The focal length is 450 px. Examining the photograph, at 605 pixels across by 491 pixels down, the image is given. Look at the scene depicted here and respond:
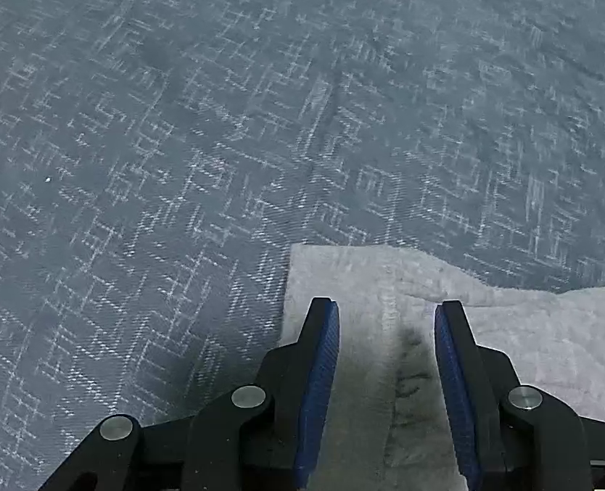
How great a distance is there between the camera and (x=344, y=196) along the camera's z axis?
0.708 feet

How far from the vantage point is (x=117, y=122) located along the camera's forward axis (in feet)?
0.692

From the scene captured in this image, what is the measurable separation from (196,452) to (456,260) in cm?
17.4

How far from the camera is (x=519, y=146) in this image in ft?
0.789

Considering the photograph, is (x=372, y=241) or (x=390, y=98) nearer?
(x=372, y=241)

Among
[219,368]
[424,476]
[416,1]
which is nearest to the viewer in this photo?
[424,476]

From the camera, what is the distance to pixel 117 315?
0.604 ft

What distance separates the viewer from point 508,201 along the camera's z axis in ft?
0.745

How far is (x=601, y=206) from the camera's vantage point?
23.5 centimetres

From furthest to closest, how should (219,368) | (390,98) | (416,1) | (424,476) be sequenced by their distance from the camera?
1. (416,1)
2. (390,98)
3. (219,368)
4. (424,476)

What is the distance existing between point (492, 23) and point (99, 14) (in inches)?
10.75

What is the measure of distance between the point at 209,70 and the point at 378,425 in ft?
0.635

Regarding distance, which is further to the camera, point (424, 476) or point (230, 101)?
point (230, 101)

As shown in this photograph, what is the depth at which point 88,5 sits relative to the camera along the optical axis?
0.232 meters

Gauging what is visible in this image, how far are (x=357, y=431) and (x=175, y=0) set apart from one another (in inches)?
10.05

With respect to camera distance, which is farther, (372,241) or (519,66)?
(519,66)

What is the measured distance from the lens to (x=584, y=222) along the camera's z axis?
0.754ft

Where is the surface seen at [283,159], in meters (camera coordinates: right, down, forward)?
(-0.010, -0.042, 0.218)

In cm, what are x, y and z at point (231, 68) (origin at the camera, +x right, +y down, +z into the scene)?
(-4.2, -9.5, 23.0)

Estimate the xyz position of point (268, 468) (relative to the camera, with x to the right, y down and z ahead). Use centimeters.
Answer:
(-0.7, 3.9, 7.1)

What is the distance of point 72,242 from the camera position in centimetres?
19.0

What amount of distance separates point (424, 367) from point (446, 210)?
9.4cm

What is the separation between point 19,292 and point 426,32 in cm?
28.1
